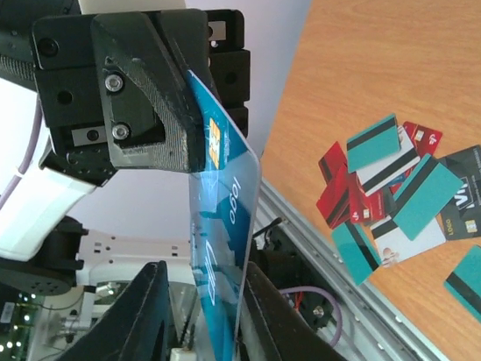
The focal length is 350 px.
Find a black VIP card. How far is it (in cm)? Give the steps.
Position in the image: (460, 215)
Opposite edges: (460, 151), (460, 238)
Size in pixels = 238 − 151 = 87 px
Actual size ≈ 8.6 cm
Distance = focal length × actual size / size in pixels = 350 × 8.6 / 87 = 34.6 cm
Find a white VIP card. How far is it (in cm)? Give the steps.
Position in the image: (378, 173)
Opposite edges: (359, 178), (412, 142)
Size in pixels = √((412 − 359)² + (178 − 142)²) = 64 px
Actual size ≈ 8.3 cm
Distance = focal length × actual size / size in pixels = 350 × 8.3 / 64 = 45.4 cm
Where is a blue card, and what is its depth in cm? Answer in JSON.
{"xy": [224, 189], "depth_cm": 8.5}
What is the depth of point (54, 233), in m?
0.443
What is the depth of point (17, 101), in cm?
65.3
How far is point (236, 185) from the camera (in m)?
0.077
